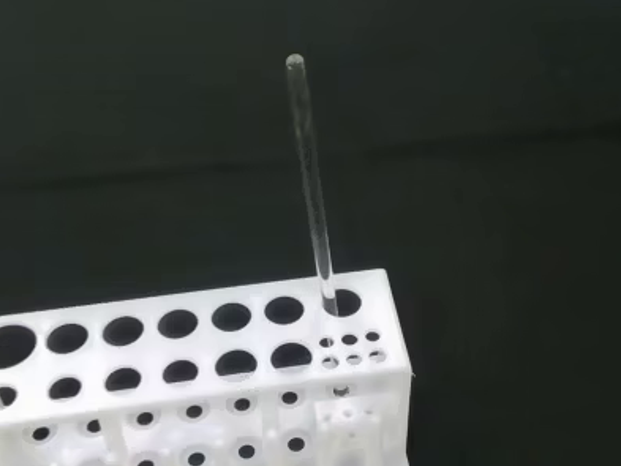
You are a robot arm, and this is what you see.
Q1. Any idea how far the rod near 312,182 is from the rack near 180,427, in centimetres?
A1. 15.3 centimetres.

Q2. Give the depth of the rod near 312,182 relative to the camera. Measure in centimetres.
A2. 45.9 centimetres.

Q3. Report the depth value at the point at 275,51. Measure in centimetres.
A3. 84.4 centimetres.

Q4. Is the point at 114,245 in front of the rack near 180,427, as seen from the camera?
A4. No.

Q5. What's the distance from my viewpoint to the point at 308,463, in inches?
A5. 21.6 inches.

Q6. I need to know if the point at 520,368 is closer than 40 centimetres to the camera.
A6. No.

